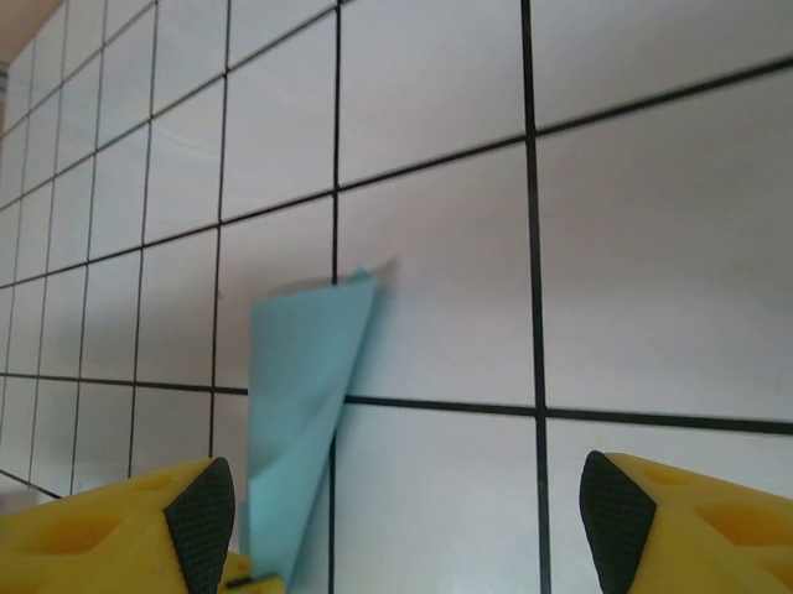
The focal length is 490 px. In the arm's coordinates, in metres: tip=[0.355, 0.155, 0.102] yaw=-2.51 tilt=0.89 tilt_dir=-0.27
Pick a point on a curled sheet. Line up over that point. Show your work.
Curled sheet: pixel (306, 334)
Spot straight below the gripper: (568, 442)
Error right in the picture ≈ -0.120 m
Error up in the picture ≈ 0.047 m
Picture right, in the arm's axes = (cos(yaw), sin(yaw)) = (cos(-2.51), sin(-2.51)) = (-0.807, -0.590)
Picture up, in the arm's axes = (-sin(yaw), cos(yaw)) = (0.590, -0.807)
Move = error right × picture right + error up × picture up = -0.120 × (-0.807, -0.590) + 0.047 × (0.590, -0.807) = (0.125, 0.033) m
New position = tip + move = (0.355, 0.155) + (0.125, 0.033) = (0.480, 0.188) m
Distance to move = √(0.125² + 0.033²) = 0.129 m
Lined up before moving (within 0.02 m)? 0.129 ≥ 0.02, so no
